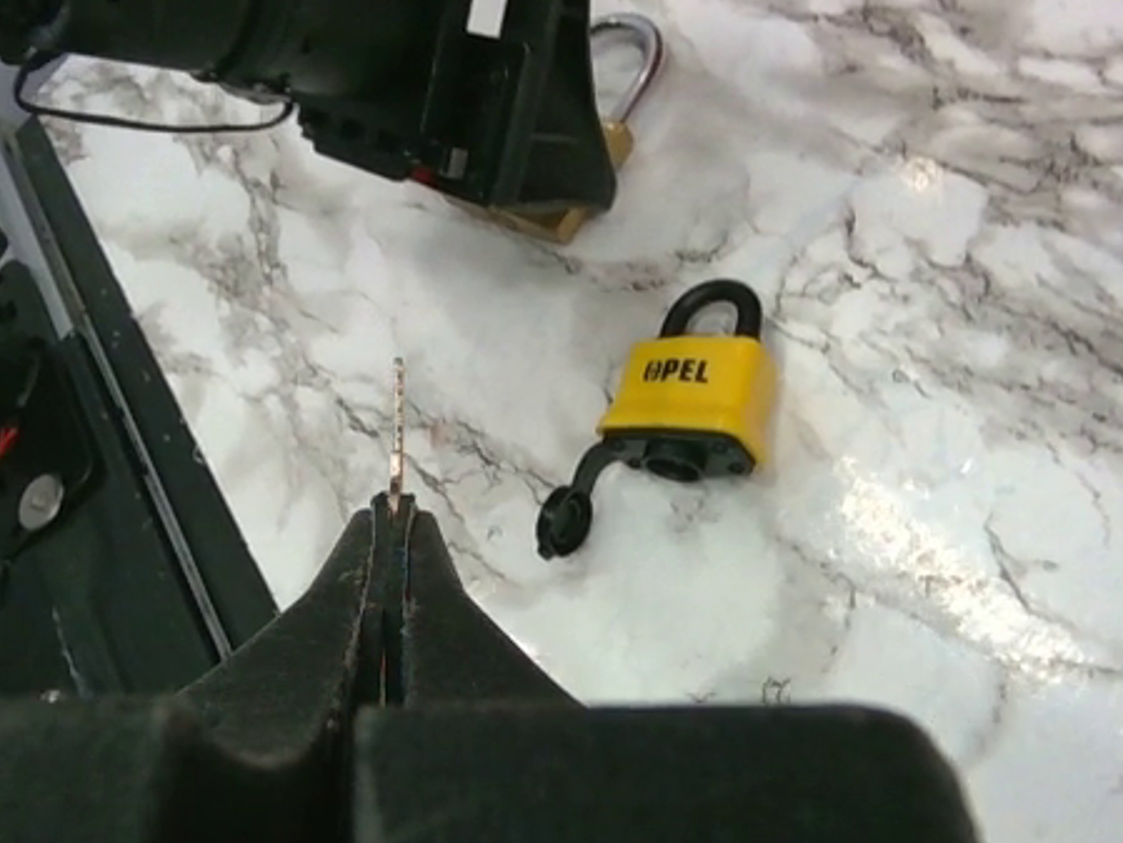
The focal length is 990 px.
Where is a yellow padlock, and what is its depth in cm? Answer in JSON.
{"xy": [689, 416], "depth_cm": 28.6}
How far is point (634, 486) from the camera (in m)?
0.321
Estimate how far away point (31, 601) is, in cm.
45.7
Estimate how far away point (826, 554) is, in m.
0.280
